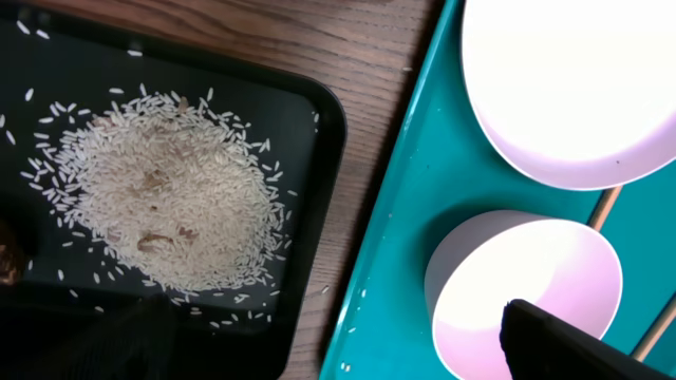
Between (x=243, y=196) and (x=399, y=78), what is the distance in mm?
115

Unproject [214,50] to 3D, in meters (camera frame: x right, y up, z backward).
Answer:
(-0.067, 0.076, -0.184)

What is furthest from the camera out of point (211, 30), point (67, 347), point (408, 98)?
point (408, 98)

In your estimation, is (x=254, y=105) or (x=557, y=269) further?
(x=557, y=269)

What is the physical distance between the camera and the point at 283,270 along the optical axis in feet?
0.741

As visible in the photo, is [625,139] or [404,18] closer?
[404,18]

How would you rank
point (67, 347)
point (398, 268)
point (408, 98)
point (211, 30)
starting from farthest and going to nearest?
1. point (398, 268)
2. point (408, 98)
3. point (211, 30)
4. point (67, 347)

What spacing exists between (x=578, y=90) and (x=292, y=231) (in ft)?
0.656

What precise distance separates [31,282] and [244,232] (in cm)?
13.1

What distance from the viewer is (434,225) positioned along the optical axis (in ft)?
0.758

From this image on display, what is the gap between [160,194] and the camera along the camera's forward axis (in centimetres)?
19.1

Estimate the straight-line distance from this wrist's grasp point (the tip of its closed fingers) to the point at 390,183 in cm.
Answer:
12.0

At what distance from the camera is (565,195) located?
0.236 m

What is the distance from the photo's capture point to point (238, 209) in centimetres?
20.3

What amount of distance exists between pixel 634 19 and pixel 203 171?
0.267m

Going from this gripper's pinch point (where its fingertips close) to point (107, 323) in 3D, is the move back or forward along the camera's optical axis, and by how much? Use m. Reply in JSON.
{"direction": "back", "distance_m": 0.023}

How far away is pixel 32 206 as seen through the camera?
0.191 m

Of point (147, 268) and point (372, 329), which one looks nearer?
point (147, 268)

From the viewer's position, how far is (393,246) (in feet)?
0.760

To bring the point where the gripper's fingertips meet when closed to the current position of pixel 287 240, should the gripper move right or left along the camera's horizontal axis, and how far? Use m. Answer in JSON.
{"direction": "left", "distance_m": 0.032}

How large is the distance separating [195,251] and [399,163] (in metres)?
0.134

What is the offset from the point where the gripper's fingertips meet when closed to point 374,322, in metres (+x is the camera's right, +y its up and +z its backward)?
(0.027, -0.062, -0.153)

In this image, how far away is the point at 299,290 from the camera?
19.9 cm

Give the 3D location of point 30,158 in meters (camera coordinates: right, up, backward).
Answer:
(-0.167, 0.017, -0.183)

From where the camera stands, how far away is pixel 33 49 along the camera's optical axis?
169mm

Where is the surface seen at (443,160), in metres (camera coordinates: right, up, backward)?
(0.066, 0.019, -0.217)

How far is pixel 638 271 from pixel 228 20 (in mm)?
340
